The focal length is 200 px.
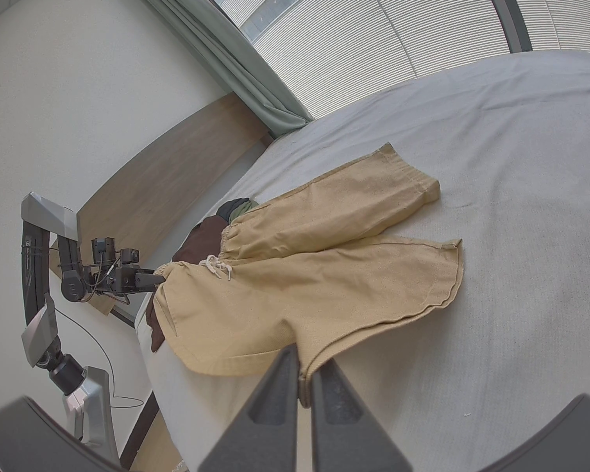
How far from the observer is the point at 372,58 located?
841 mm

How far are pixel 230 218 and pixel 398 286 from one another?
1.761 ft

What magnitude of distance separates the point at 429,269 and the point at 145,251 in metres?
1.069

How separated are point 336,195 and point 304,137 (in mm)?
682

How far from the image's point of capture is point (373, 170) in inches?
14.35

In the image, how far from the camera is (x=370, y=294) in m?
0.195

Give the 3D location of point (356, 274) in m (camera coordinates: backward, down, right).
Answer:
(-0.222, 0.043, 0.070)

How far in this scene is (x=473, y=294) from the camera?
13.9 cm

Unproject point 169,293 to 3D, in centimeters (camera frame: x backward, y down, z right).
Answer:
(-29.4, 9.3, -20.5)

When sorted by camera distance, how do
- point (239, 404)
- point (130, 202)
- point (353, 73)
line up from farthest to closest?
point (353, 73) → point (130, 202) → point (239, 404)

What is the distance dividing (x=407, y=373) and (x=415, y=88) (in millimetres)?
925

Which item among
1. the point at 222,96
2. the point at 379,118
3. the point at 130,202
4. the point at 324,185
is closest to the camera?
the point at 324,185

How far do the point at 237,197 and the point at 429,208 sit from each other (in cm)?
76.4

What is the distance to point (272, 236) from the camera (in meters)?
0.345

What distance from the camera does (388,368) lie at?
0.487 ft

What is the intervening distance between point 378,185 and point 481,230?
0.183 m

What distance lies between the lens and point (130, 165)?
2.660 feet

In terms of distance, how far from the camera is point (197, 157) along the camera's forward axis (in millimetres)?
1050

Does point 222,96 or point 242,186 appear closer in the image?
point 242,186

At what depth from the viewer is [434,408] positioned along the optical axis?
0.337 ft

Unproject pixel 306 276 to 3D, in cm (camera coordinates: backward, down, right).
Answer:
(-26.4, 5.3, 1.5)

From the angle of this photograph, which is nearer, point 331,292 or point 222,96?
point 331,292

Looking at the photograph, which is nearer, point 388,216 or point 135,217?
point 388,216
